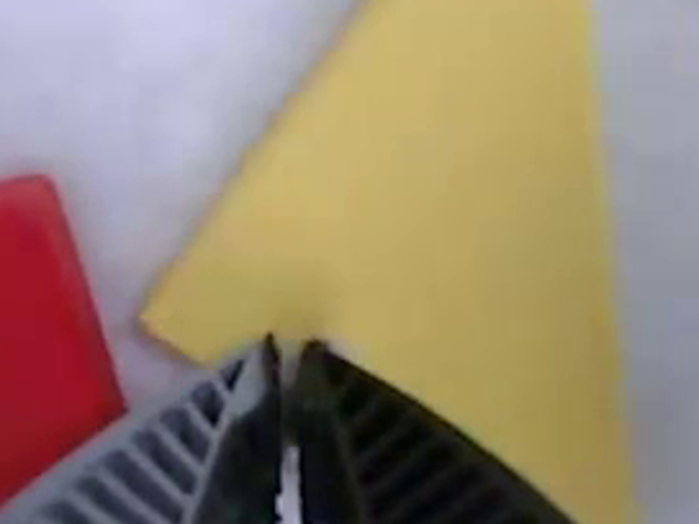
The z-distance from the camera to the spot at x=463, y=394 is 5.0 inches.
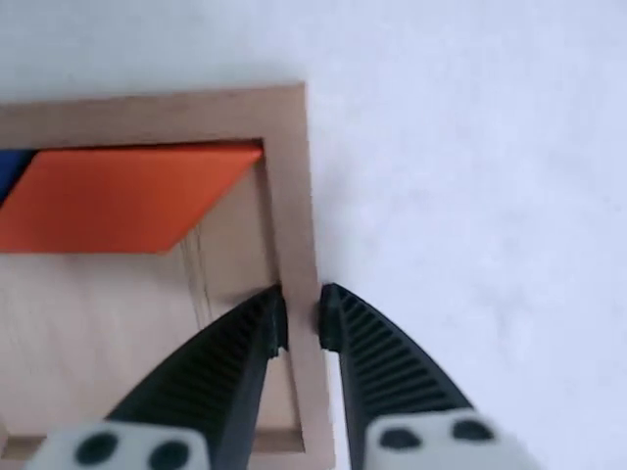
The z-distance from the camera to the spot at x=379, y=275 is 4.8 inches.
